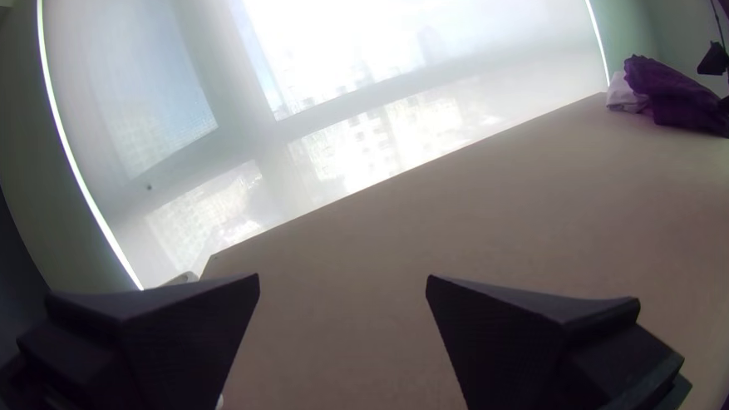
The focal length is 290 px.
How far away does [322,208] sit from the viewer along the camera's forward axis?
49.5 centimetres

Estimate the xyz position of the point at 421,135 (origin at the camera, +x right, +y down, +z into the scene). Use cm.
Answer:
(14.8, -17.6, 70.9)

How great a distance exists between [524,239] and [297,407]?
25.5 centimetres

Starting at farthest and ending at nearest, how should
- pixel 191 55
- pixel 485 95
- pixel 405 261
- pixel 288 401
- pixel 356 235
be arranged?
pixel 485 95
pixel 191 55
pixel 356 235
pixel 405 261
pixel 288 401

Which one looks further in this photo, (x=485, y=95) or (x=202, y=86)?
(x=485, y=95)

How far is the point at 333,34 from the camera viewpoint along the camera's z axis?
22.78 inches

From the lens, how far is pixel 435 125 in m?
0.708

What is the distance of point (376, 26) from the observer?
0.592m

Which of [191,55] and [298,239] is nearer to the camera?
[298,239]

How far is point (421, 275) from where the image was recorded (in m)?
0.267

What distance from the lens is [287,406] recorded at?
0.568 ft

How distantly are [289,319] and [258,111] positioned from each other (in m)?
0.501

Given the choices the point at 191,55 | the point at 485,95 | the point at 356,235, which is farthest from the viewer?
the point at 485,95

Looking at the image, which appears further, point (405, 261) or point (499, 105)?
point (499, 105)

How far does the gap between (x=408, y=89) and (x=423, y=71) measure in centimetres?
6.5

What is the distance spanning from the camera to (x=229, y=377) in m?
0.208

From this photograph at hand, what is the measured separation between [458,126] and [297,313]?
25.19 inches

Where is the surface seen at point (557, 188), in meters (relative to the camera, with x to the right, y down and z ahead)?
(0.246, -0.022, 0.305)

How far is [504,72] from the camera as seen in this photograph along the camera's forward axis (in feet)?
2.309

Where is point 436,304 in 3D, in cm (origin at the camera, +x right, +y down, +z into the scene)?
(2.7, 3.6, 9.9)

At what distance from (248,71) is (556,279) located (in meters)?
0.670

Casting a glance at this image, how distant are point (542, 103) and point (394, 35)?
0.536 meters

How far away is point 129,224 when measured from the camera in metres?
0.603
